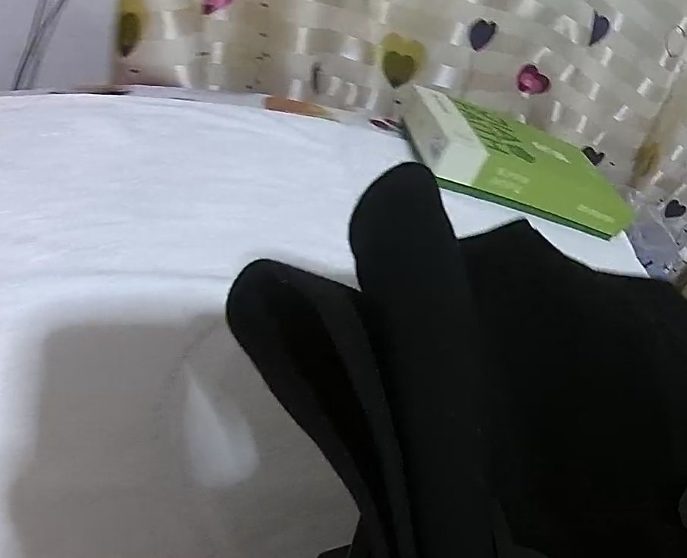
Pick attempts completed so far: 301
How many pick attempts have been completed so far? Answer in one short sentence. 301 pick attempts have been completed so far.
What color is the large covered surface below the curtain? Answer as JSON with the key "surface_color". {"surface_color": "white"}
Tell me the distance between the camera and the white-covered bed at pixel x=58, y=233. Give it in inches. A rough figure will do. Just the number. 9
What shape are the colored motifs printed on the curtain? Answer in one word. Heart
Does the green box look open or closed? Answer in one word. Closed
How long would a straight line from pixel x=490, y=80 to the white-covered bed at pixel x=58, y=233 be? Give it in inches. A rough figure will do. Just the number. 21
Is pixel x=490, y=80 more than 40 inches from where the picture was taken? (Y/N) N
Could you estimate how far pixel x=467, y=420 is from the camera? Give it in inches. A rough figure will do. Just the number. 4
